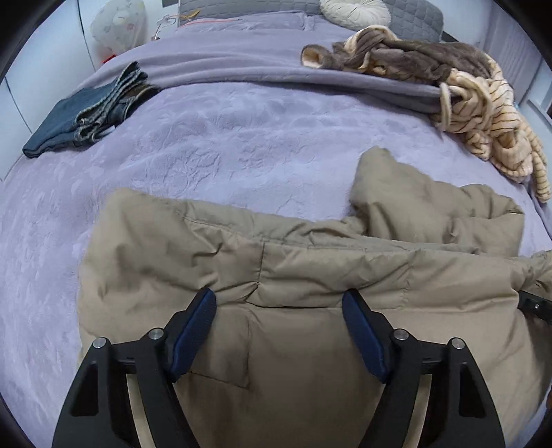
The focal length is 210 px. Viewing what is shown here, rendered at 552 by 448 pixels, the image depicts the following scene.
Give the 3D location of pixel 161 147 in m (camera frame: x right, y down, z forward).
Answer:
(-0.137, -0.105, 0.215)

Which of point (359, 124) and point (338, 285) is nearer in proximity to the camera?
point (338, 285)

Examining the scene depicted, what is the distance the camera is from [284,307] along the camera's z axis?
11.5cm

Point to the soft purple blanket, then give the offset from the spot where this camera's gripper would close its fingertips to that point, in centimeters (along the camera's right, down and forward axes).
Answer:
[207,145], offset (-7.8, -13.7, 8.9)

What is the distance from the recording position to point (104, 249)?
0.099 m

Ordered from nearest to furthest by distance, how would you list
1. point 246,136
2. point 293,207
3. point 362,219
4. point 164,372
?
point 164,372
point 362,219
point 293,207
point 246,136

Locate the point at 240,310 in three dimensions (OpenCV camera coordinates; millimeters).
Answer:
(-20, 42, 113)

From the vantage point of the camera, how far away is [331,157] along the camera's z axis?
22.0 centimetres

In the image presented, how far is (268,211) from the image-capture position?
185mm

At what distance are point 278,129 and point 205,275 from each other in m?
0.201

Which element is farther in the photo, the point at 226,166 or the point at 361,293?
the point at 226,166

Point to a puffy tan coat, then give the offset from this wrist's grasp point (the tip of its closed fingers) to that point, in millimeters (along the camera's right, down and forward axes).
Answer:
(311, 269), offset (18, -17, -25)

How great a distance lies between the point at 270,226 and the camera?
119mm

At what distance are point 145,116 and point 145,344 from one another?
0.343 metres

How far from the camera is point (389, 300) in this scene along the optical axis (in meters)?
0.110

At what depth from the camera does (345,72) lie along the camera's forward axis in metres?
0.272

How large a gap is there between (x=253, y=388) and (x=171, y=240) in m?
0.094

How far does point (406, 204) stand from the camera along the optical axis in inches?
5.06

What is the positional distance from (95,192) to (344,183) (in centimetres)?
27.7
